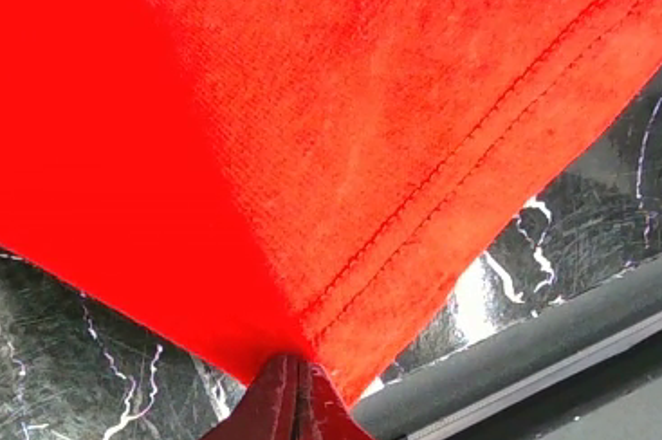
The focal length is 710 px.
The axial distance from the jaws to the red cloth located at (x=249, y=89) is 2.1 centimeters.
